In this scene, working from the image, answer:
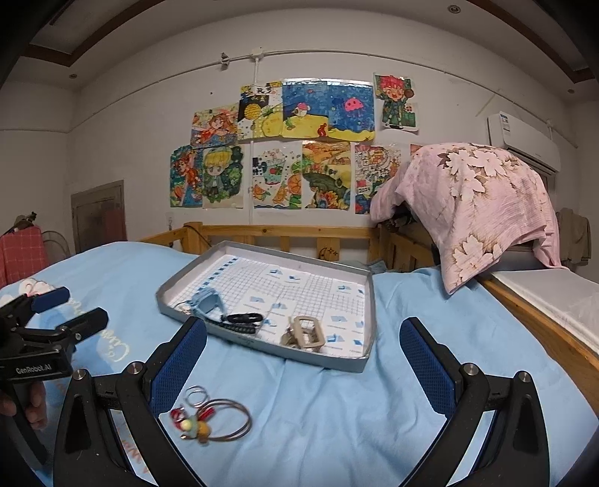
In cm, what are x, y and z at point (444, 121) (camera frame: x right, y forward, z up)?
(83.7, 99.1, 76.9)

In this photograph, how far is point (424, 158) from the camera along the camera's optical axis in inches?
21.68

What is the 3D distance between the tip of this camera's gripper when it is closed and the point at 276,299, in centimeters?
28.5

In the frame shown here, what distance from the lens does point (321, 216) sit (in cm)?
119.8

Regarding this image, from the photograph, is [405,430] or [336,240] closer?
[405,430]

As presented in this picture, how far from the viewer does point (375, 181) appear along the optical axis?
3.699 ft

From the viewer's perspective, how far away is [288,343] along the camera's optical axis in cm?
29.8

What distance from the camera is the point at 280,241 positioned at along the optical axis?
1.21m

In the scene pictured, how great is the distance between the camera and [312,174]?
1.15m

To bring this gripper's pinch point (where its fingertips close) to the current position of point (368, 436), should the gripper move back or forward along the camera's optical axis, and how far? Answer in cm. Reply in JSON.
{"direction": "forward", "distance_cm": 2.8}

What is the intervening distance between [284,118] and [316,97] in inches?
8.33

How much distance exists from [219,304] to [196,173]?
1.11m

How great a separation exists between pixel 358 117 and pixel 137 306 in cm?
124.2

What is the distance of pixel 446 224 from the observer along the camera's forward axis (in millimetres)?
436

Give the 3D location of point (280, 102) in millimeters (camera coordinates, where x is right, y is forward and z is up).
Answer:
(-110, 1058, 816)

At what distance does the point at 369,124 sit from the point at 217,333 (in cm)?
119.9

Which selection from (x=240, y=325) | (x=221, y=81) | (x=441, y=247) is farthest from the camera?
(x=221, y=81)

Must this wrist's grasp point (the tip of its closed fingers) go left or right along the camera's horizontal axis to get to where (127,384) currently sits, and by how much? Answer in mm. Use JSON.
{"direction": "left", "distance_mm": 58}

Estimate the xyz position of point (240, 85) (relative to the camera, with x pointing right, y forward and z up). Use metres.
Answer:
(-0.352, 1.043, 0.970)

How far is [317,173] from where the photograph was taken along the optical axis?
114.4 centimetres

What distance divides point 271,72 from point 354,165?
0.74 meters

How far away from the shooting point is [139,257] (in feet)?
1.36

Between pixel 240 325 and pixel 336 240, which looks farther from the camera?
pixel 336 240

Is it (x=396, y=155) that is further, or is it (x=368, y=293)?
(x=396, y=155)

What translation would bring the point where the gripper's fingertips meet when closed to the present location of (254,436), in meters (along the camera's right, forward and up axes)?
(-0.046, 0.035, -0.139)

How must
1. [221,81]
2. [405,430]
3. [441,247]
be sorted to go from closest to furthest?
[405,430] < [441,247] < [221,81]

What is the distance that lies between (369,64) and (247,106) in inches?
29.79
